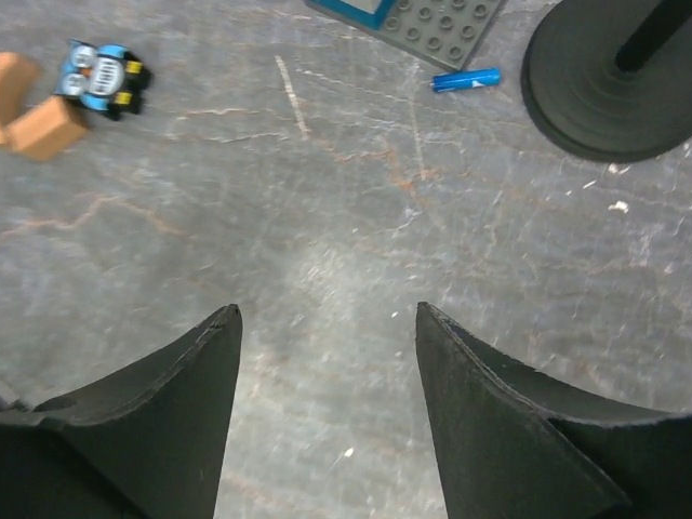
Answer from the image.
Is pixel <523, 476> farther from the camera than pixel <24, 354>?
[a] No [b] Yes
[a]

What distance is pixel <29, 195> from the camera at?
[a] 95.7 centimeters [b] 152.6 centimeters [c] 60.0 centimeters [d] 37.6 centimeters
[d]

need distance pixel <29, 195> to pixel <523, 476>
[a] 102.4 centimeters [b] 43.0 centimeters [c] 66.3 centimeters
[b]

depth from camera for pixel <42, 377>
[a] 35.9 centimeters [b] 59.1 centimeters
[a]

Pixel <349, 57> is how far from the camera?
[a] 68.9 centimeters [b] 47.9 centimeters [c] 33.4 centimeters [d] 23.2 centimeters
[c]

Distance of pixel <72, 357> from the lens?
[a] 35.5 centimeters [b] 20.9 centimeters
[a]

